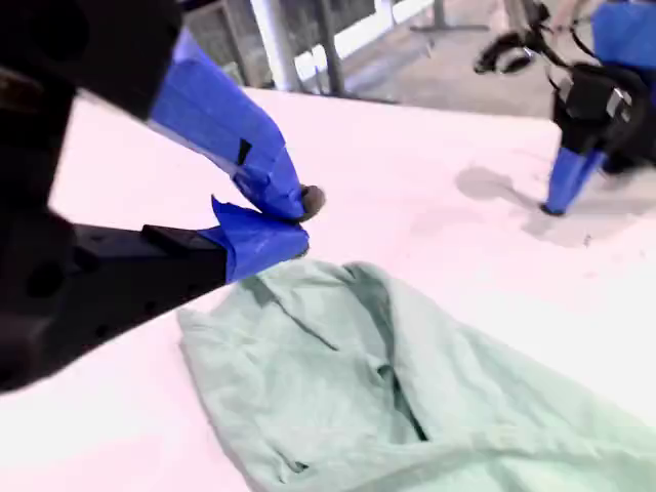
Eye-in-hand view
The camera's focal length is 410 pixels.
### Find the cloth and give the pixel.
<411, 411>

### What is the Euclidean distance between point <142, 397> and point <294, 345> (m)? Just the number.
0.083

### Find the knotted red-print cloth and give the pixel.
Not in the image

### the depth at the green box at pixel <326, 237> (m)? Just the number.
Not found

